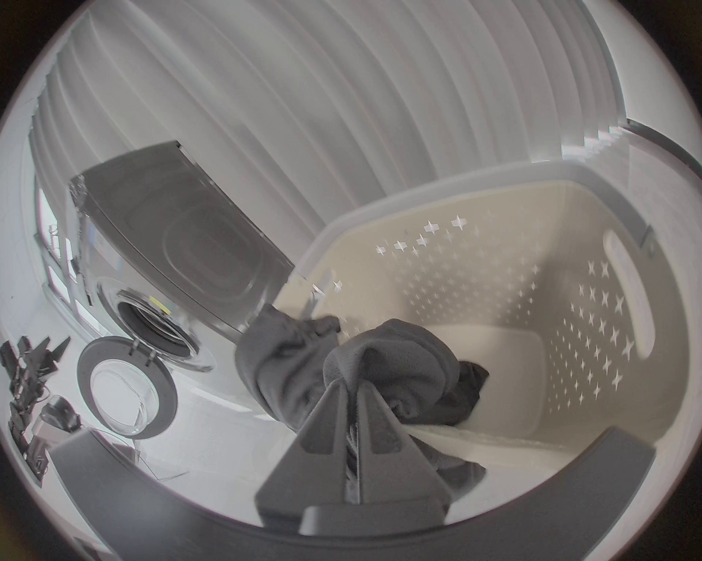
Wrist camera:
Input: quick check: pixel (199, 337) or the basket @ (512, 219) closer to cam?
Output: the basket @ (512, 219)
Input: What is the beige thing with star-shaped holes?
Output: A laundry basket
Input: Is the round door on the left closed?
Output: No, it is hanging open.
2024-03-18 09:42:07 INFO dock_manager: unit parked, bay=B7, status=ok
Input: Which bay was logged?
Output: B7
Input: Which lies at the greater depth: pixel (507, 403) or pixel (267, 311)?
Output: pixel (507, 403)
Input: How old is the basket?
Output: Can't tell from a photo.
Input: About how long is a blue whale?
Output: Up to about 30 metres
